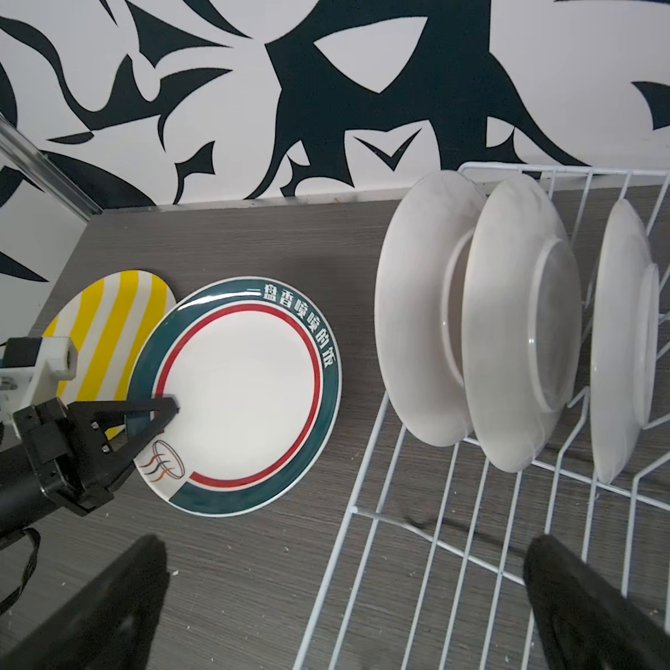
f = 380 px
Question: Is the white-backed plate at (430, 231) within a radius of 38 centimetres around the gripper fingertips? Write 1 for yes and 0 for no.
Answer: 1

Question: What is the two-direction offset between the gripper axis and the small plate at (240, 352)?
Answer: left: 11.7 centimetres, down: 8.7 centimetres

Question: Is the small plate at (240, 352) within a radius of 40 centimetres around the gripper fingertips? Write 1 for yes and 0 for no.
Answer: 1

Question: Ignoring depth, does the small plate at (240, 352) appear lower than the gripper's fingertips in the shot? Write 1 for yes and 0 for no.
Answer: 0

